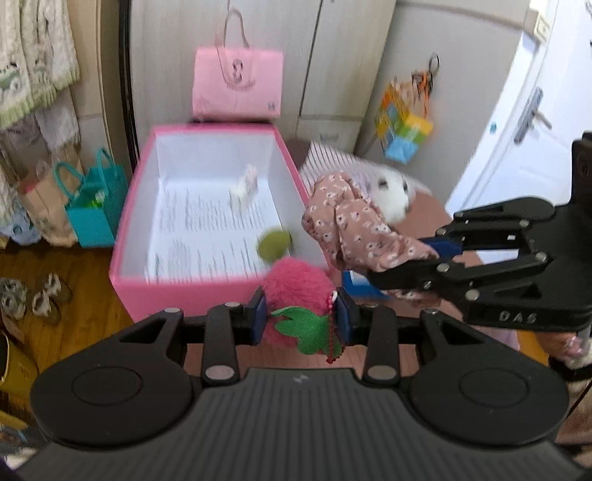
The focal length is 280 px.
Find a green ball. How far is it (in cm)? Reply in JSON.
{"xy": [274, 246], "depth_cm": 36.3}
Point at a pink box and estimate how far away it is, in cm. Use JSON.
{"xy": [192, 292], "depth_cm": 21.8}
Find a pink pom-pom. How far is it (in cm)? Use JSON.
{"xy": [298, 285], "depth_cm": 14.2}
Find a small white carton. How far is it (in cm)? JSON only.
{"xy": [244, 187], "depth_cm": 41.3}
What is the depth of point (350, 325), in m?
0.104
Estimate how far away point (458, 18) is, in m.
0.624
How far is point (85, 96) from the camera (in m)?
0.795
